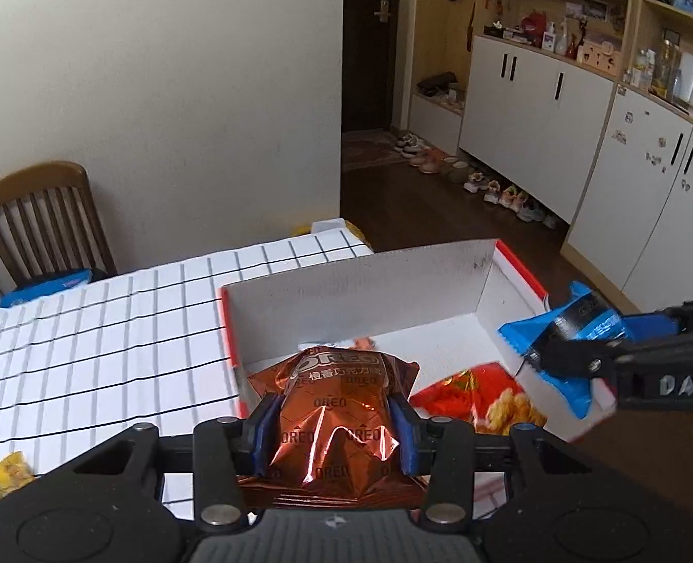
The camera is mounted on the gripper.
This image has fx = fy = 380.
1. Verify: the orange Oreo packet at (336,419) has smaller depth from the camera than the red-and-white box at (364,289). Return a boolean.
true
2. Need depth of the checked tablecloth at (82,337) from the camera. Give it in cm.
38.3 cm
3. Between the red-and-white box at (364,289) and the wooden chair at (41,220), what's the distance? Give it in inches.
41.8 in
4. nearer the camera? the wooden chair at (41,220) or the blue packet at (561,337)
the blue packet
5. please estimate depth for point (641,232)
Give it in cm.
130.5 cm
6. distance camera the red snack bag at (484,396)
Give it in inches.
11.1 in
